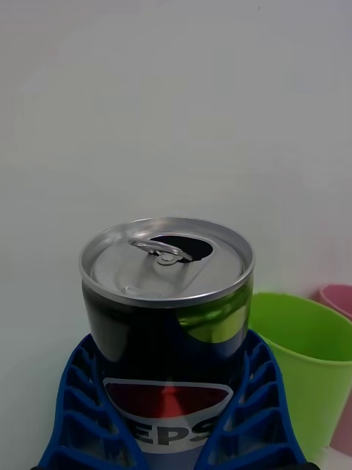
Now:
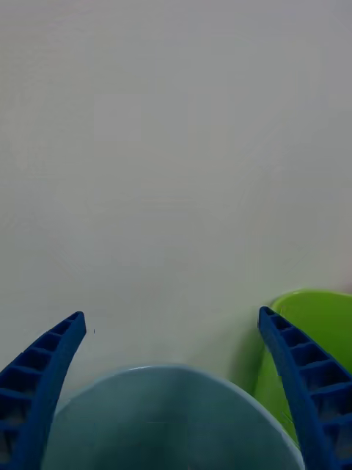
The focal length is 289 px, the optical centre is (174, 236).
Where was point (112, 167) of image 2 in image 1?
[138, 187]
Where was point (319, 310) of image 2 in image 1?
[277, 306]
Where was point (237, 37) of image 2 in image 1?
[219, 113]
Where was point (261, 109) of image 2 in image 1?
[234, 157]
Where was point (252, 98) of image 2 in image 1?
[228, 149]
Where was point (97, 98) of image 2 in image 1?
[133, 144]
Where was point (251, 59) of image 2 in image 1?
[227, 127]
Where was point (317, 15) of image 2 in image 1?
[270, 103]
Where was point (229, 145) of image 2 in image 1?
[212, 178]
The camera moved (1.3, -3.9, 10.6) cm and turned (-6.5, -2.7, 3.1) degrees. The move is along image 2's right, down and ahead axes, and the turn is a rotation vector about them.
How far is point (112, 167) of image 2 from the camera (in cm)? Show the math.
In image 1: (138, 187)
Lens distortion: small
Without the rotation = (138, 187) rotated by (6.5, 2.7, -3.1) degrees = (147, 155)
Shift in x = 147 - 112 = 35 px
Pixels from centre = 147 - 174 = -27 px
Depth = (focal length × move right - pixels from centre × move ahead) / shift = (289 × 1.3 - (-27) × 10.6) / 35 = (375.7 - (-286.2)) / 35 = 661.9 / 35 = 18.9 cm
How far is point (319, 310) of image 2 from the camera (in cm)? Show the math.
In image 1: (277, 306)
Lens distortion: small
Without the rotation = (277, 306) rotated by (6.5, 2.7, -3.1) degrees = (293, 267)
Shift in y = 267 - 310 = -43 px
Pixels from centre = 267 - 236 = 31 px
Depth = (focal length × move down - pixels from centre × move ahead) / shift = (289 × (-3.9) - 31 × 10.6) / (-43) = (-1127.1 - 328.6) / (-43) = -1455.7 / (-43) = 33.9 cm
